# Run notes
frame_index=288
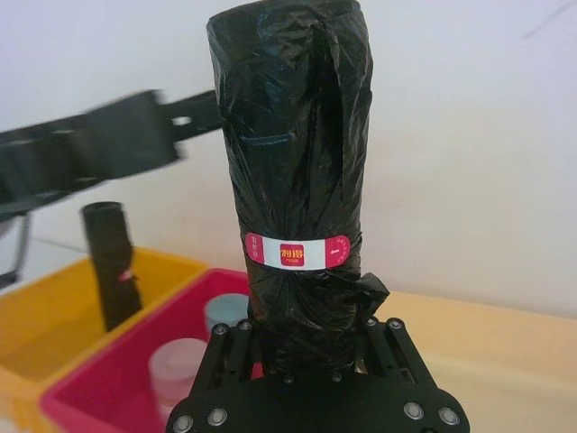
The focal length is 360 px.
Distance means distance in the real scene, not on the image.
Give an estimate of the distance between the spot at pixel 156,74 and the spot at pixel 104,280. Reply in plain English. As the crow flies, the spot at pixel 156,74 to the spot at pixel 104,280 is 0.280 m.
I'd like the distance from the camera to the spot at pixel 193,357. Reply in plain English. Measured from the camera, the spot at pixel 193,357 is 0.296 m away.
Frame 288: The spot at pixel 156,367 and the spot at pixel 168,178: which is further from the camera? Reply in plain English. Checking the spot at pixel 156,367 against the spot at pixel 168,178, the farther from the camera turns out to be the spot at pixel 168,178.
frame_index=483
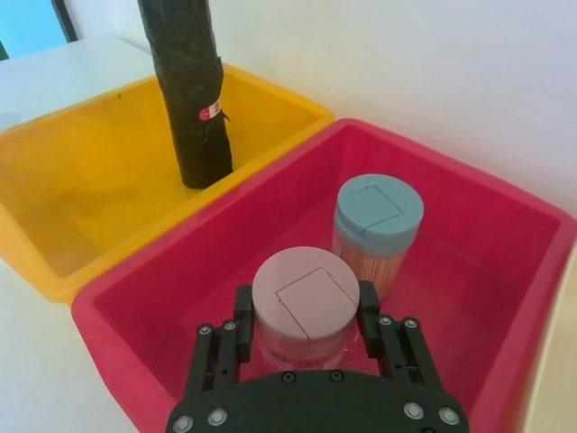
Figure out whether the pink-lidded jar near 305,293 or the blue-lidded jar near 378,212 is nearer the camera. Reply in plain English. Comparing the blue-lidded jar near 378,212 with the pink-lidded jar near 305,293, the nearer to the camera is the pink-lidded jar.
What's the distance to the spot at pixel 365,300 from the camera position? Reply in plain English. The distance between the lens and the spot at pixel 365,300 is 0.157 m.
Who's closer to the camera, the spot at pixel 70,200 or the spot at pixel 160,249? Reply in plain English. Looking at the spot at pixel 70,200 and the spot at pixel 160,249, the camera sits closer to the spot at pixel 160,249.
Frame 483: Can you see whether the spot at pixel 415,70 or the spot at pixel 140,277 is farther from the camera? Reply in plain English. Between the spot at pixel 415,70 and the spot at pixel 140,277, the greater distance from the camera belongs to the spot at pixel 415,70.
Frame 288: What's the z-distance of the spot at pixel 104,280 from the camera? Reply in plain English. Measured from the camera, the spot at pixel 104,280 is 0.410 m away.
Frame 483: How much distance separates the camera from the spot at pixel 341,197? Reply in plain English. Relative to the camera, the spot at pixel 341,197 sits at a depth of 0.205 m.
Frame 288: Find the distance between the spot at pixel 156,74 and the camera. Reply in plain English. The distance between the lens and the spot at pixel 156,74 is 0.483 m.
